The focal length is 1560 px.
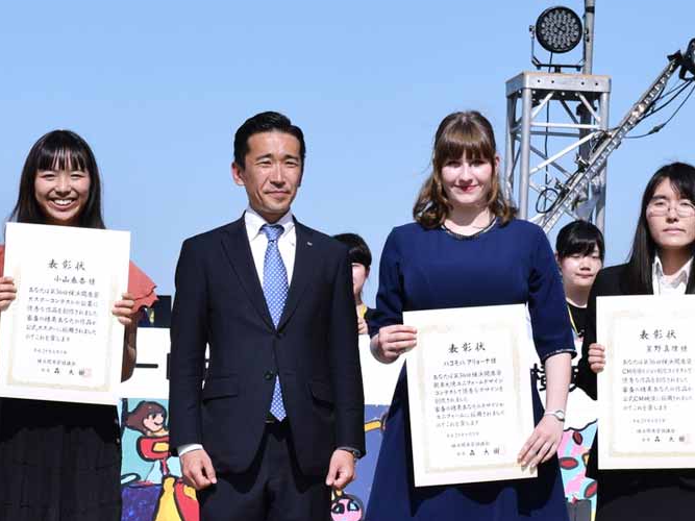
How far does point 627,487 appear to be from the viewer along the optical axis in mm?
3942

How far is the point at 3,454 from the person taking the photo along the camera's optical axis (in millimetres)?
4046

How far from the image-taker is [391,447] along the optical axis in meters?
3.93

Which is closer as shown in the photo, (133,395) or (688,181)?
(688,181)

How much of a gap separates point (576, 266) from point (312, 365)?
2411 mm

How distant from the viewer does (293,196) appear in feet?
13.0

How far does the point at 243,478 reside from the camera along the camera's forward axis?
3791 mm

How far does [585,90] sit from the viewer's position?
13.8 meters

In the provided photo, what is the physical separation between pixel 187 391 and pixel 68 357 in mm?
361

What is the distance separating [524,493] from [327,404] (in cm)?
53

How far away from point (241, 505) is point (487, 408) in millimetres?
641

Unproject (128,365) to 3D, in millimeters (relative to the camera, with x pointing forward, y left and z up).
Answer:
(4126, 577, -276)

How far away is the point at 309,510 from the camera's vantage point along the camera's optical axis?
150 inches

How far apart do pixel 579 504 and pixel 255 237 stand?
300 centimetres

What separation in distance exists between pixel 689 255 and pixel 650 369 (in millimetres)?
339

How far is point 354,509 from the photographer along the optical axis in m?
6.98

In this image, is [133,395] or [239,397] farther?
[133,395]

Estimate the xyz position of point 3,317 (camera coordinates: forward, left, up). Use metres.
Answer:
(3.97, 0.87, -0.14)

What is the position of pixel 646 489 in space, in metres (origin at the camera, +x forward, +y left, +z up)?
(3.92, -0.75, -0.57)

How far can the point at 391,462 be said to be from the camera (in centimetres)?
393
